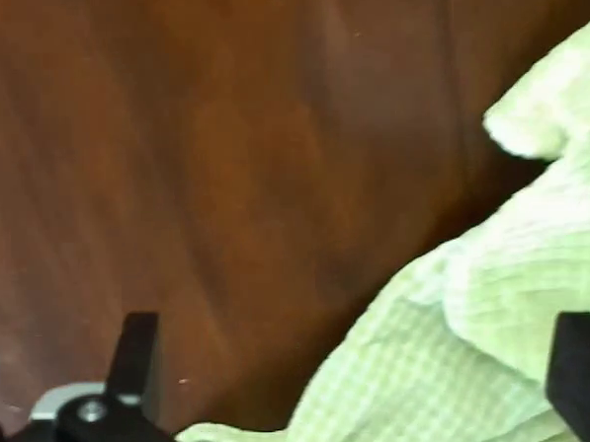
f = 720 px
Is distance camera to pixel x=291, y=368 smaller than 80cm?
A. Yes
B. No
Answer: A
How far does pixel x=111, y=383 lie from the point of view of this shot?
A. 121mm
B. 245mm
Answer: A
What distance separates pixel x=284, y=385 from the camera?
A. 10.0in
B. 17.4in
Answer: B
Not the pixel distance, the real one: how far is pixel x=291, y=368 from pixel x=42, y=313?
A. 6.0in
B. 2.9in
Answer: A
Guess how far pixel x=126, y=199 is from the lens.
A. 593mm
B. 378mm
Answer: B
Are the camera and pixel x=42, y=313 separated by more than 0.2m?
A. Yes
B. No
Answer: A
